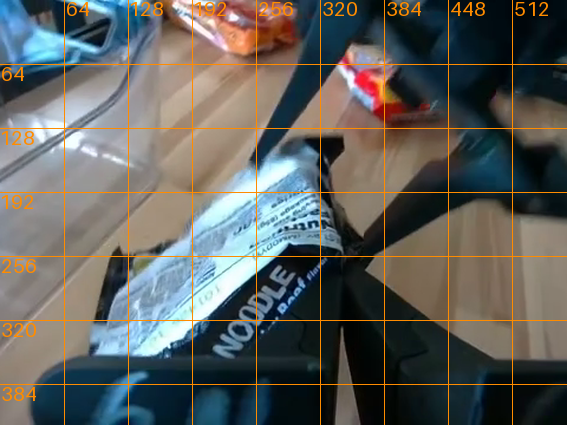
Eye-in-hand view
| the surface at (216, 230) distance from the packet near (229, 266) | 3 cm |
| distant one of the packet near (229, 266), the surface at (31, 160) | the surface at (31, 160) |
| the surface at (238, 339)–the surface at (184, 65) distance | 36 cm |
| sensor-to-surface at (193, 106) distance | 34 cm |
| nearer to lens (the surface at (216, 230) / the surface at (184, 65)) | the surface at (216, 230) |
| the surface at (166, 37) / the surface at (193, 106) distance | 15 cm |
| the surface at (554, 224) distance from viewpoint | 28 cm |
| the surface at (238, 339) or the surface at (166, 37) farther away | the surface at (166, 37) |
